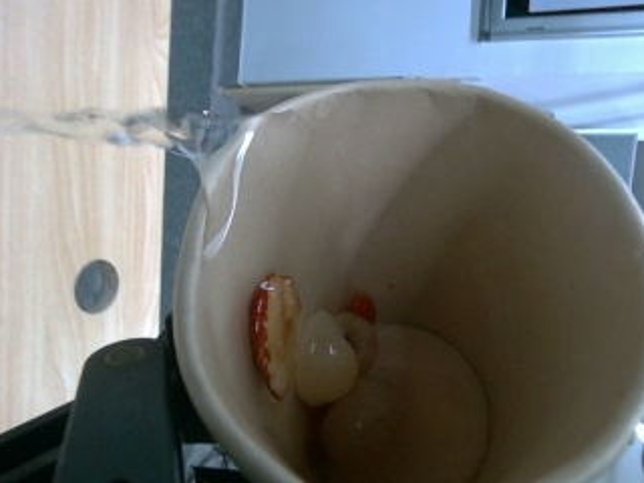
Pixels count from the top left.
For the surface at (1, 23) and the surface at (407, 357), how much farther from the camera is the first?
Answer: 18.2 centimetres more distance.
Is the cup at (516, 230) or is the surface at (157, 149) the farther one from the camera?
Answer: The surface at (157, 149) is deeper.
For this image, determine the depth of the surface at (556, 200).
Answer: Close to 8.6 centimetres.
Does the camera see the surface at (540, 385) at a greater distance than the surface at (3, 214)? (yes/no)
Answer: no
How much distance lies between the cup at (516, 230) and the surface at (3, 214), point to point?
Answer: My estimate is 35.9 centimetres.
